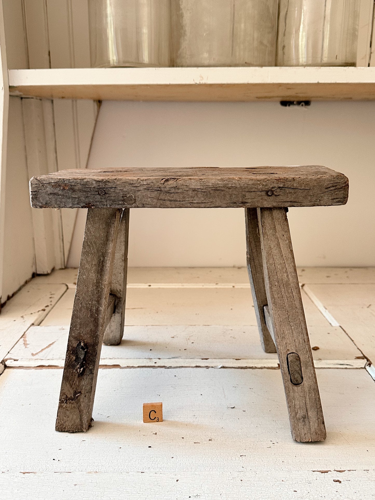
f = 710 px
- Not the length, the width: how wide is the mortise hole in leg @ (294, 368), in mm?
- 13 mm.
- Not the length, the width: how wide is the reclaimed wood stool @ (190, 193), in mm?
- 271 mm.
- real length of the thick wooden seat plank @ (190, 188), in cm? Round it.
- 30 cm.
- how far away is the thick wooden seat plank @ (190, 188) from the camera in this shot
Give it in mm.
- 661 mm.
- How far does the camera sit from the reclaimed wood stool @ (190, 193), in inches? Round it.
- 26 in.
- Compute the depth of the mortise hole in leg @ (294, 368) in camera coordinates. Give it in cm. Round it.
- 68 cm.
